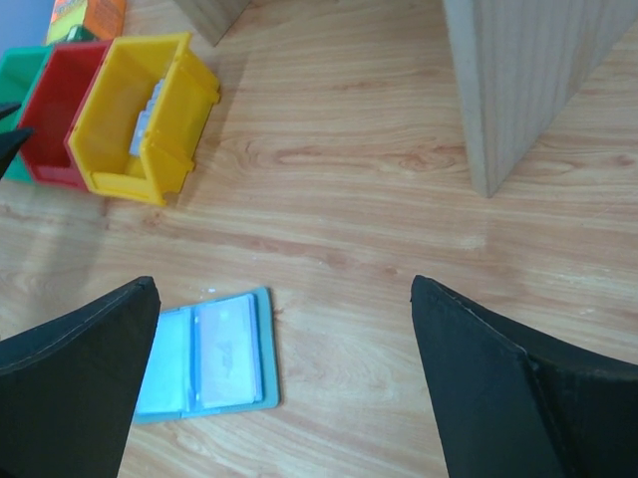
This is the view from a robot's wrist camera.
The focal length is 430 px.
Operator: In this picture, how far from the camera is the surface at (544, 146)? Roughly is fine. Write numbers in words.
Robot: thirty-four centimetres
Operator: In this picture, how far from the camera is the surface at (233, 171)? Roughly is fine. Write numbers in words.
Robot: forty-five centimetres
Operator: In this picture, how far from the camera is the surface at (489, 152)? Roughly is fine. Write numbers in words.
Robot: twenty-nine centimetres
